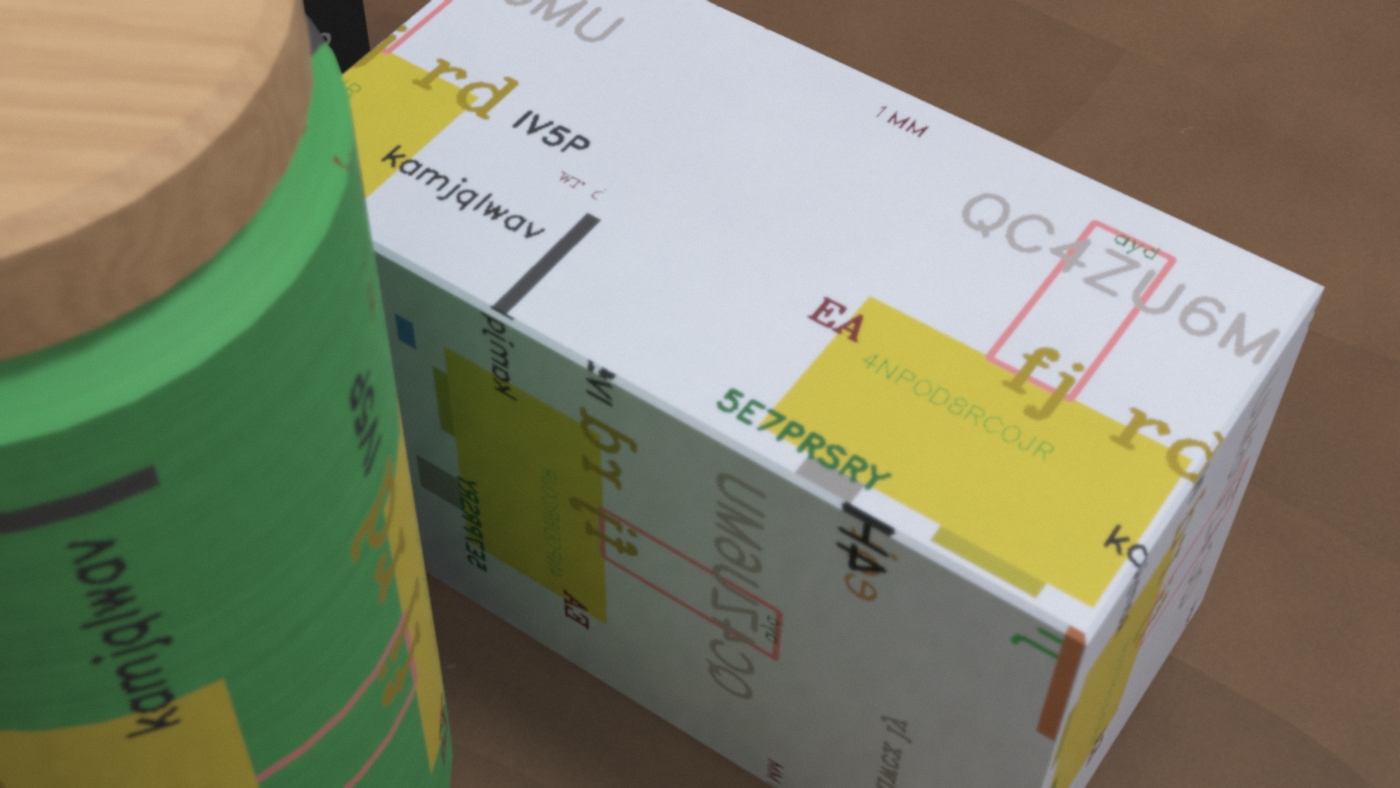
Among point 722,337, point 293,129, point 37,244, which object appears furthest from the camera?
point 722,337

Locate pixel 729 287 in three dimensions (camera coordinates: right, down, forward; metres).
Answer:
(0.004, -0.013, 0.246)

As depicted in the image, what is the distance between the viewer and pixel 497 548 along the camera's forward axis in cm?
28.6

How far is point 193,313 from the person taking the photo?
0.558 feet

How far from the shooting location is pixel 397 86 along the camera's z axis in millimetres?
268

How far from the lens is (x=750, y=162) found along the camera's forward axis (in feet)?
0.853

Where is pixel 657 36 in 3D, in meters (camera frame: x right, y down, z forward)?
(-0.006, -0.049, 0.275)

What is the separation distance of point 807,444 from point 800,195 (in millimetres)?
40

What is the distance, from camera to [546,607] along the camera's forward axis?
28.9 cm

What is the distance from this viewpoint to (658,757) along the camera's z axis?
0.287 meters

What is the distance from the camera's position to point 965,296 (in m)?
0.246

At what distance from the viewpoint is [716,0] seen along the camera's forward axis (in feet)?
1.289

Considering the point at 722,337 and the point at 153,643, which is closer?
the point at 153,643

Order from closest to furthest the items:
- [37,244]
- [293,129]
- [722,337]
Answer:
[37,244] → [293,129] → [722,337]

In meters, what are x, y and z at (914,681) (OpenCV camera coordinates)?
(0.026, 0.035, 0.242)

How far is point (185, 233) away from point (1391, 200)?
0.853 ft

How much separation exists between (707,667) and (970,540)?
2.38 inches

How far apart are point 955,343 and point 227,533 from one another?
0.094m

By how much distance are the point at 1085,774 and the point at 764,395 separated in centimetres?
8.2

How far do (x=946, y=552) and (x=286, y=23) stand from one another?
0.312ft

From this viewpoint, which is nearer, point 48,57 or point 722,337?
point 48,57

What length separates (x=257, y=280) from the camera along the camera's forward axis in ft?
0.571

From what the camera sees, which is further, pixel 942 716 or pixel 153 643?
pixel 942 716
